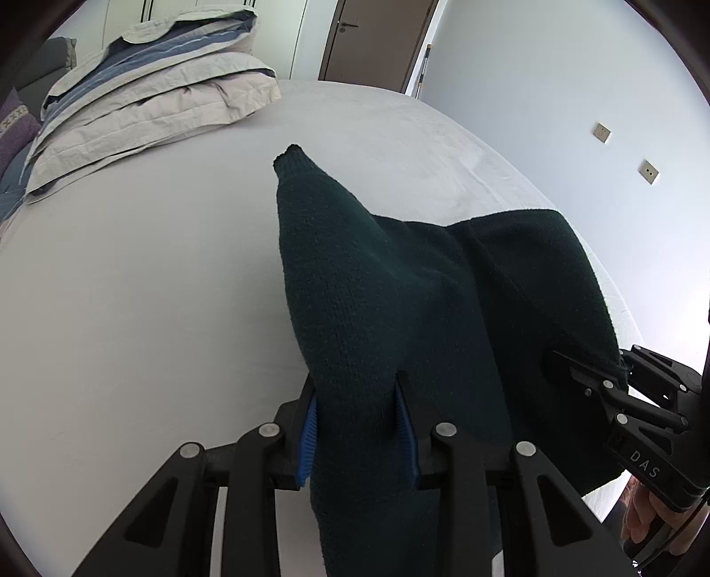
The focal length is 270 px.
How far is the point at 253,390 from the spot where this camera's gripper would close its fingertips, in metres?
0.11

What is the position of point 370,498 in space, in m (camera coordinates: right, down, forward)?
(0.006, 0.078, 0.091)

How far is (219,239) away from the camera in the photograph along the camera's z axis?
28.0 cm

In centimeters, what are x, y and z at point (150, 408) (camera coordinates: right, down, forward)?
(-16.5, 8.1, 16.4)

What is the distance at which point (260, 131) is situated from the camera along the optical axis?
18.79 inches

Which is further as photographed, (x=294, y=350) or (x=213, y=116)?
(x=213, y=116)

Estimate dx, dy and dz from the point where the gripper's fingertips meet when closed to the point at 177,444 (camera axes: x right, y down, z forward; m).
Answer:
(-0.134, 0.068, 0.025)

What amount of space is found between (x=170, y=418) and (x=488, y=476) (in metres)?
0.21

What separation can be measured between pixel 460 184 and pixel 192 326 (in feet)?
1.73

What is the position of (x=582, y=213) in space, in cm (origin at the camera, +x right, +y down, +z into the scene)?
(123.1, -50.6, 103.6)

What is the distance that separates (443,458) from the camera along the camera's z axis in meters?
0.07

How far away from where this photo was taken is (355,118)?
62.8cm

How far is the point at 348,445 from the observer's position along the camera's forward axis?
0.10 meters

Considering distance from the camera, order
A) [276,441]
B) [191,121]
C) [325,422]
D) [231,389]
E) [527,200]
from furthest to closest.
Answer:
[527,200]
[191,121]
[231,389]
[325,422]
[276,441]

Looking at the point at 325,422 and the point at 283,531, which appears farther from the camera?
the point at 283,531

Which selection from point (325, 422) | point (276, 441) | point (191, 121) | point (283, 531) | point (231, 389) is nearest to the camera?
point (276, 441)

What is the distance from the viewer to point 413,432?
0.252ft

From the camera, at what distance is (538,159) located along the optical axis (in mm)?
1199

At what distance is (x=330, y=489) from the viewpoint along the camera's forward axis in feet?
0.30

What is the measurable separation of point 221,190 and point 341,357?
34.8 cm

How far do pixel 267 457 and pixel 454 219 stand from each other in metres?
0.42

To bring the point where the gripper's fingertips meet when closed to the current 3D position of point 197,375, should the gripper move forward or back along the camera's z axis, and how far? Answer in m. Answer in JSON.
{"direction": "forward", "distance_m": 0.061}

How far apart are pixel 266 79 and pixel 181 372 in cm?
57.8

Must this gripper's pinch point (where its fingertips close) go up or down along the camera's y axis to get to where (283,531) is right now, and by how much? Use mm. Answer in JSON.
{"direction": "down", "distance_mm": 122}

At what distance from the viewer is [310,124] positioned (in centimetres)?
54.0

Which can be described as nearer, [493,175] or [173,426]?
[173,426]
